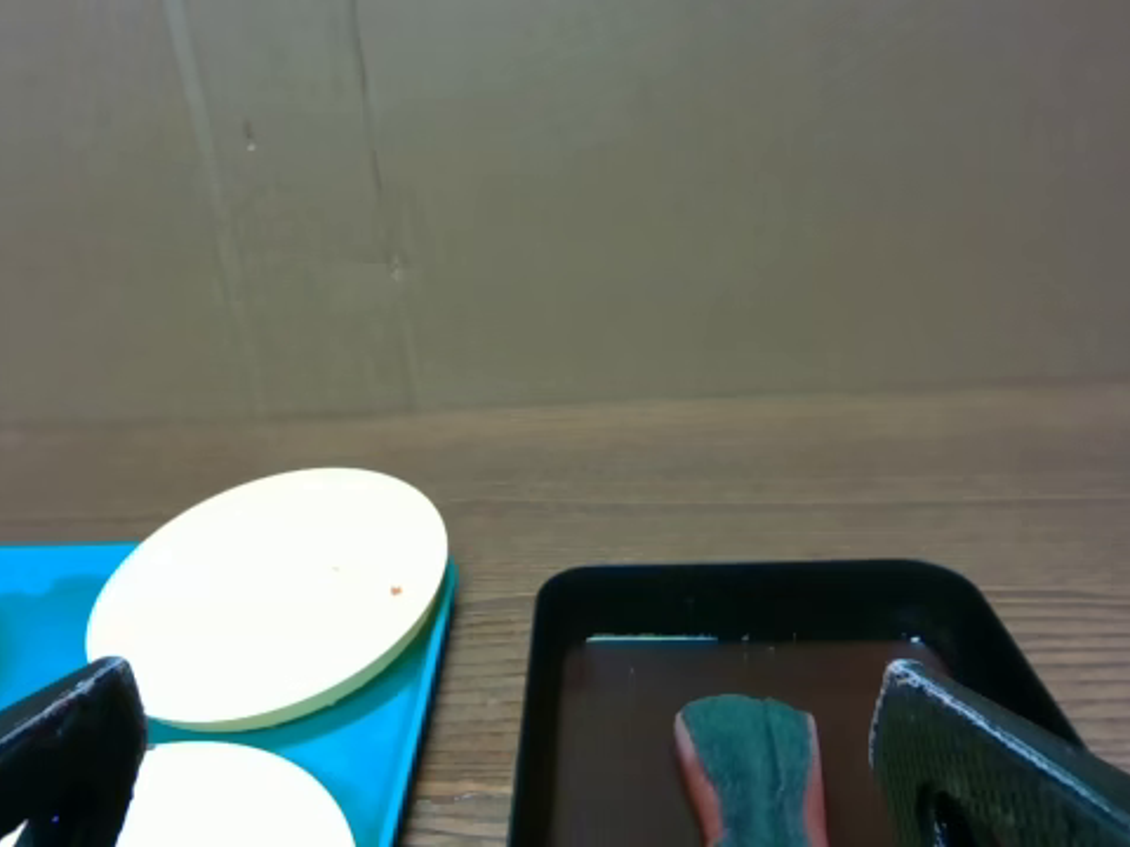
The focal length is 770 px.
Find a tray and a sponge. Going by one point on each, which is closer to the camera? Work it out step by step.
Tray: at (27, 587), depth ~ 46.8 cm
Sponge: at (749, 744), depth ~ 27.4 cm
Depths: 27.4 < 46.8
Answer: sponge
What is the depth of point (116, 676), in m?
0.090
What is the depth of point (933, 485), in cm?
46.8
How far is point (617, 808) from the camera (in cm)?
28.5
